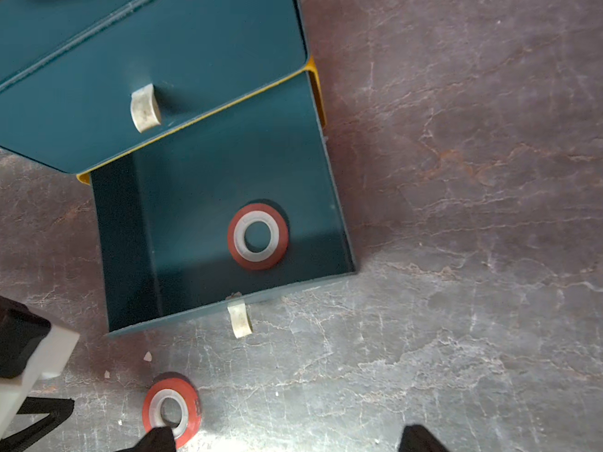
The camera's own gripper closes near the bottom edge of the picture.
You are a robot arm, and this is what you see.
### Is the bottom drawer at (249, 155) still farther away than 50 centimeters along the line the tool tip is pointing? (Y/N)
N

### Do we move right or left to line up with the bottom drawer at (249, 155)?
left

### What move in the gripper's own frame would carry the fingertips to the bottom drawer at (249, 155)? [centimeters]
3.1 centimeters to the left, 5.0 centimeters up, 22.3 centimeters forward

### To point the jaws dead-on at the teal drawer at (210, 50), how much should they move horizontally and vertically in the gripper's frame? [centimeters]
3.9 centimeters to the left, 11.1 centimeters up

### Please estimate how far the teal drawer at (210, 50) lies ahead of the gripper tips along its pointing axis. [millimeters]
~129 millimeters

